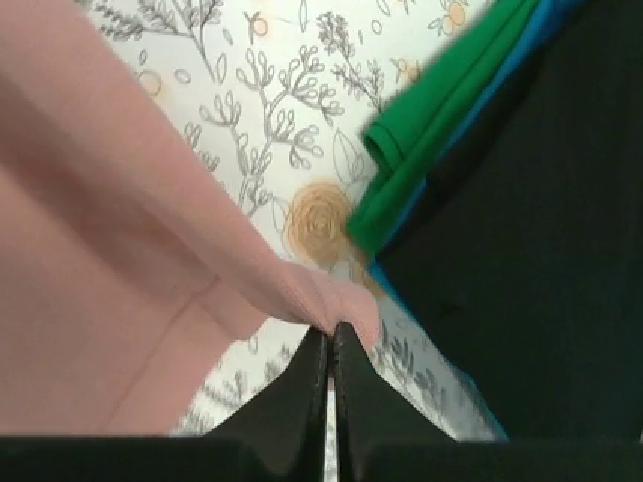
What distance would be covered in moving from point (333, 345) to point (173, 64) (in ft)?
0.487

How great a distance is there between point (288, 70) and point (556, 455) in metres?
0.242

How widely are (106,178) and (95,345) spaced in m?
0.062

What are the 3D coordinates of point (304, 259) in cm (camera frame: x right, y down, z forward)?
(-0.7, 0.9, 27.0)

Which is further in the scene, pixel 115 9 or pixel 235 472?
pixel 115 9

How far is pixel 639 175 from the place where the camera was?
318 mm

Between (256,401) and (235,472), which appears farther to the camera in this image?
(256,401)

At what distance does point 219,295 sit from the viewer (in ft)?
0.767

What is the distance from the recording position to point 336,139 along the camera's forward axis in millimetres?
275

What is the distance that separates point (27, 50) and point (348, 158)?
0.143 m

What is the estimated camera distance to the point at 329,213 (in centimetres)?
27.6

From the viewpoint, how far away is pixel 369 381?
0.333ft

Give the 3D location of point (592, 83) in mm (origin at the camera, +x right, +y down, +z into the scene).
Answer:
(134, -78, 290)

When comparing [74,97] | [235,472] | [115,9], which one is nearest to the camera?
[235,472]

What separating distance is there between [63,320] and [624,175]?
27.7cm

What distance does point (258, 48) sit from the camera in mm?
249

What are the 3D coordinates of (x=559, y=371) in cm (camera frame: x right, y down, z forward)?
(11.8, 6.4, 28.6)

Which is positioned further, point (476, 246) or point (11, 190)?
point (476, 246)

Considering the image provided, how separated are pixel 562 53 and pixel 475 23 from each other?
0.059m

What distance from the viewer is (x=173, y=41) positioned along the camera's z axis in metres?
0.228

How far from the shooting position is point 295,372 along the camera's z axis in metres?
0.108

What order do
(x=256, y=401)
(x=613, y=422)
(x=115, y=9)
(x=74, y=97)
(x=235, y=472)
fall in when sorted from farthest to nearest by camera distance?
(x=613, y=422) → (x=115, y=9) → (x=74, y=97) → (x=256, y=401) → (x=235, y=472)

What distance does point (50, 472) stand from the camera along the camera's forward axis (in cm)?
3.3
